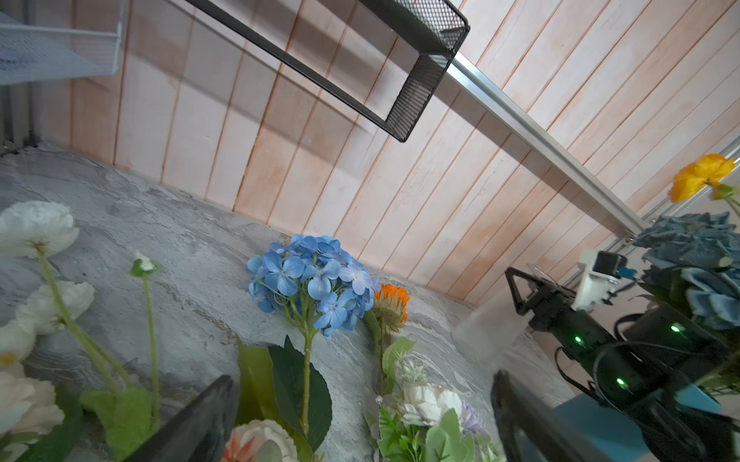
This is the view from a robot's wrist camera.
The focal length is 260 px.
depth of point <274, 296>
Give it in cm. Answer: 31.5 centimetres
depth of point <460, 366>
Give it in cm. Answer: 48.2 centimetres
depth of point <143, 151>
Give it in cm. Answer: 42.4 centimetres
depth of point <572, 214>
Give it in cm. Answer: 64.6 centimetres
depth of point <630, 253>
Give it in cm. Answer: 67.7 centimetres
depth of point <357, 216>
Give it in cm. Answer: 55.3 centimetres
